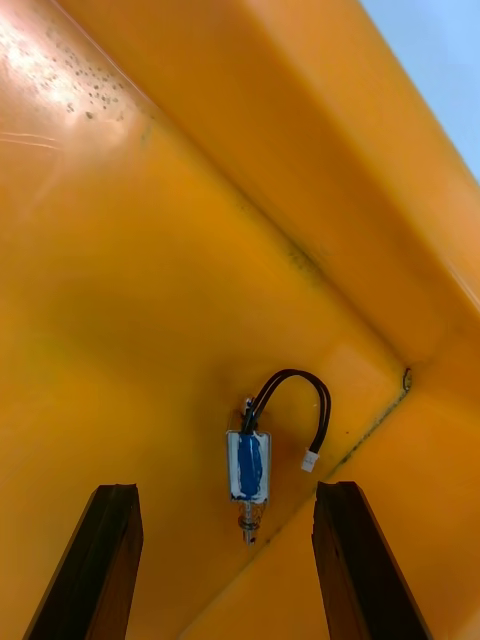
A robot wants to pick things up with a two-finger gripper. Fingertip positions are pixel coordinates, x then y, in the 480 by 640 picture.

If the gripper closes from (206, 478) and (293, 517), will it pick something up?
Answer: No

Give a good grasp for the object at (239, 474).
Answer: [[189, 471], [284, 464]]

